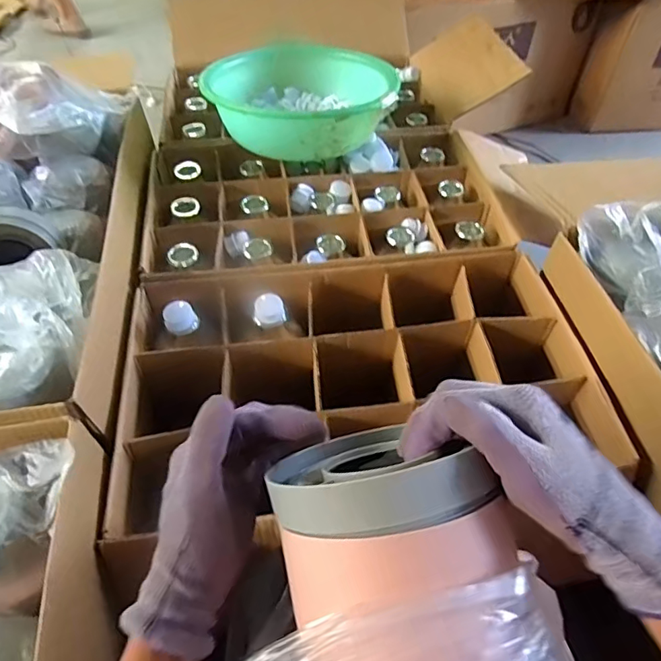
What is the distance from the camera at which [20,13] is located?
1.378 meters

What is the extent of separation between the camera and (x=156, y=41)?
4.555 feet

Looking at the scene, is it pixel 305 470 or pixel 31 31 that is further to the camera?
pixel 31 31

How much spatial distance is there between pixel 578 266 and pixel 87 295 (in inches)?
23.96

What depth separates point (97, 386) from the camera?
56.4 centimetres

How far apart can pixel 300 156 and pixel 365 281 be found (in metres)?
0.232

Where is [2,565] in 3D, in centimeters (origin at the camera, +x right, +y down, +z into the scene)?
(-26.7, 19.1, 41.9)

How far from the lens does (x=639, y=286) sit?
590 millimetres

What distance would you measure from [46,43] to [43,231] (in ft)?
3.427

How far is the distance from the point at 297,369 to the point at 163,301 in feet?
0.675

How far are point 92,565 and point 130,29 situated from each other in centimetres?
146.3

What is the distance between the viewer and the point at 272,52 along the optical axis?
87.0 cm

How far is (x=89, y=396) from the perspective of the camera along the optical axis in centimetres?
54.4

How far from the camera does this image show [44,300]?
1.746ft

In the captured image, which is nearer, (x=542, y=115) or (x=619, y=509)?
(x=619, y=509)

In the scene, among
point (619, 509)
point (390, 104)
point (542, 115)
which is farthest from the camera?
point (542, 115)

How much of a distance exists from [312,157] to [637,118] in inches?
45.15

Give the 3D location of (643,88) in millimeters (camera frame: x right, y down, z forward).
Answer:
(842, -650, 1383)

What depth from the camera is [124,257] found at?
0.684 meters

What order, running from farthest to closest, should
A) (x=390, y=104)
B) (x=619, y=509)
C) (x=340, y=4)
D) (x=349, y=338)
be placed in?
1. (x=340, y=4)
2. (x=390, y=104)
3. (x=349, y=338)
4. (x=619, y=509)

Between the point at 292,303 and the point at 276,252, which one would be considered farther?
the point at 276,252

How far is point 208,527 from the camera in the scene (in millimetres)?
288

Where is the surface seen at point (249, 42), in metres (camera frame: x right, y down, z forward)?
(-0.159, -0.565, 1.009)
